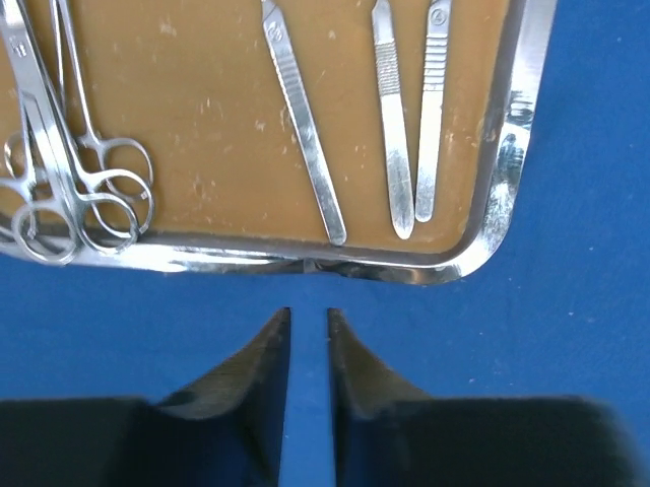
i need the depth for the point at <18, 201>
Give it in metres. Return JSON.
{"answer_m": 0.181}
I'd like the distance from the camera to the point at <170, 81>. Give it in metres. Return JSON.
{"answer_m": 0.169}
How far away does the point at <189, 283> sit from the point where this was shot? Give it in metres. Return JSON.
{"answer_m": 0.200}
Estimate the true distance between the point at <189, 283> and the point at <508, 257>. Give it in metres. Return JSON.
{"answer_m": 0.162}
I want to know how far the point at <130, 361> is from the camera. Give it in metres. Return JSON.
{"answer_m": 0.213}
